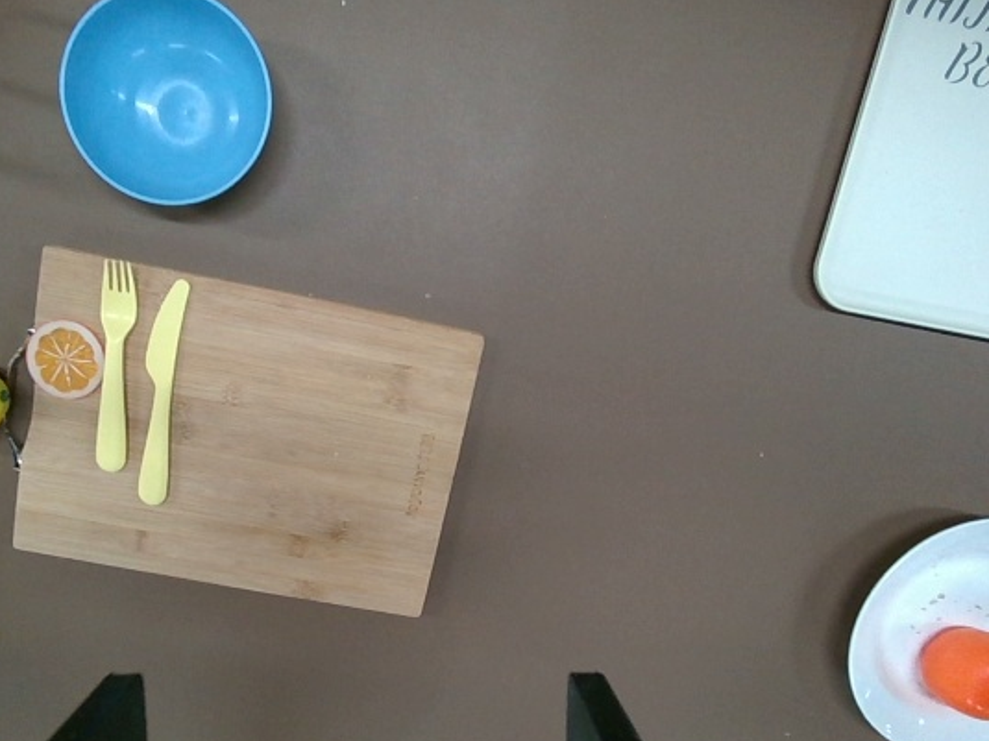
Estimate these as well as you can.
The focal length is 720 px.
Should I tell someone to clear more table space for the orange at pixel (61,346) than for the blue bowl at pixel (165,78)?
Answer: no
If a lid made to fit the orange at pixel (61,346) were put over the cutting board at pixel (320,411), would it be too small?
Answer: yes
